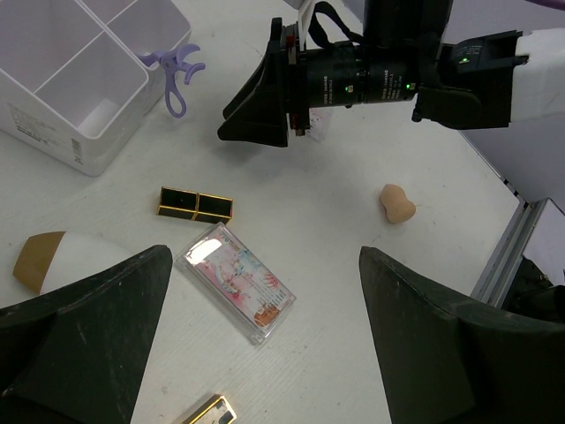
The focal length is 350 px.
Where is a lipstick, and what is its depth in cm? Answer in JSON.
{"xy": [196, 204], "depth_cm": 35.3}
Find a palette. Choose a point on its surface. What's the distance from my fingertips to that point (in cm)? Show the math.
Where the fingertips would meet: at (263, 254), depth ≈ 14.9 cm
Palette: at (234, 281), depth ≈ 34.6 cm
Ahead = object depth − fingertip depth = 34.6 − 14.9 = 19.7 cm
Right of the fingertips ≈ -3.6 cm
Down from the fingertips ≈ 4.9 cm
Straight-line distance = √(ahead² + right² + down²) = √(19.7² + (-3.6)² + 4.9²) = 20.6 cm
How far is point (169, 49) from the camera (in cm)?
40.3
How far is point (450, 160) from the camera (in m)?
0.604
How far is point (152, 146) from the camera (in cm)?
38.3
